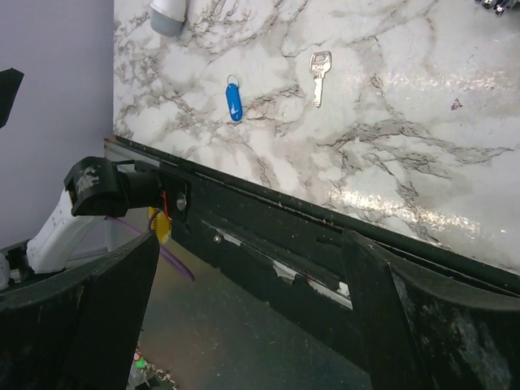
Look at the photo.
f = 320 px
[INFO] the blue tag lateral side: left
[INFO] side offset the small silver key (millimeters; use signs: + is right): 65
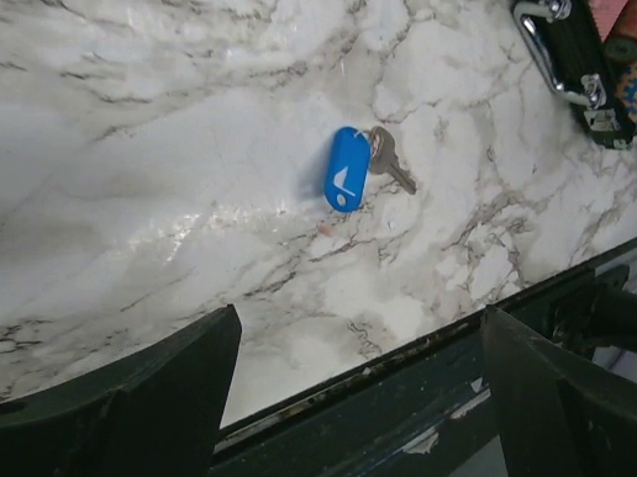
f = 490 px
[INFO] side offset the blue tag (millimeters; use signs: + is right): -9
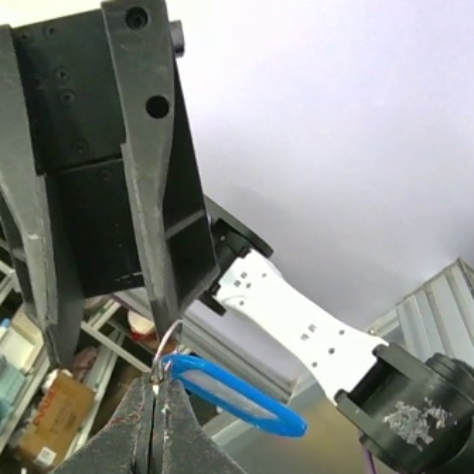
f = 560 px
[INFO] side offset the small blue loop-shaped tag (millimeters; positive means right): 11
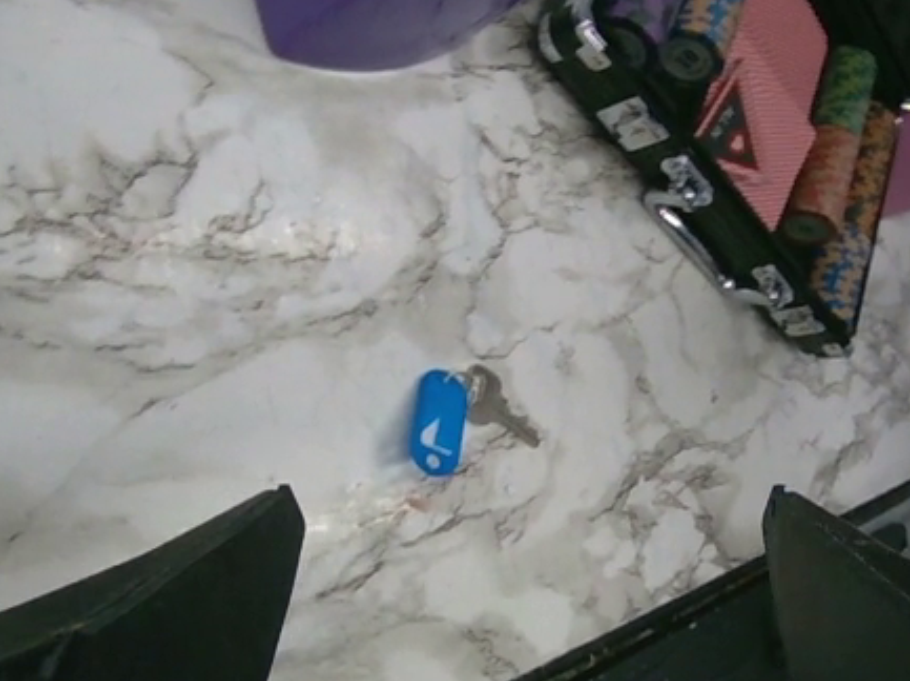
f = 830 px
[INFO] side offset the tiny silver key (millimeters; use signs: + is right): -26
